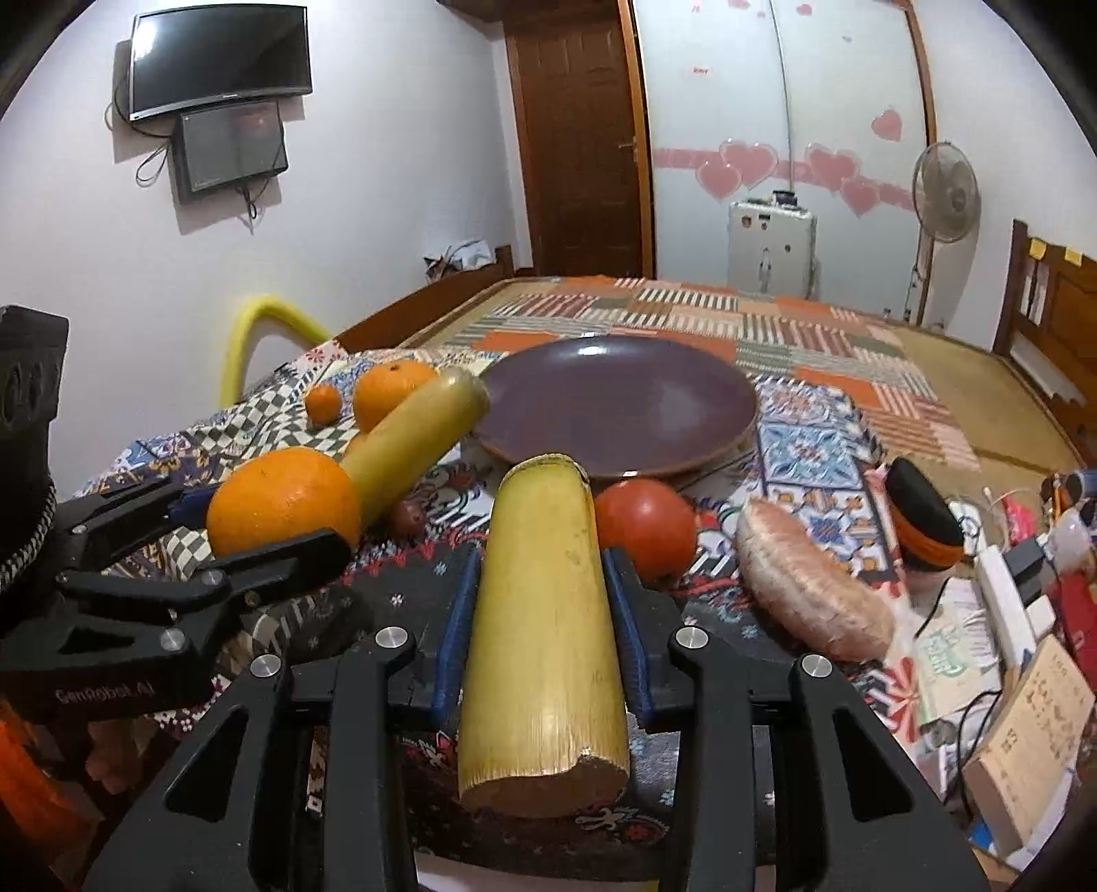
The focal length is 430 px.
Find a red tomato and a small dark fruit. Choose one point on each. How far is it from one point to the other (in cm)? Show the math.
Red tomato: pixel (645, 525), depth: about 15.2 cm
Small dark fruit: pixel (410, 517), depth: about 20.6 cm
Offset across the image: about 10.4 cm
Depth offset = 20.6 - 15.2 = 5.4 cm
Distance = sqrt(offset across the image^2 + depth offset^2) = sqrt(10.4^2 + 5.4^2) = 11.7 cm
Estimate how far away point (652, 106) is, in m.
1.465
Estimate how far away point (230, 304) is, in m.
1.028
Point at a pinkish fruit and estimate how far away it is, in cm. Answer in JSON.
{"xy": [810, 584], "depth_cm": 13.4}
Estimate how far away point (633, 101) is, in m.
1.440
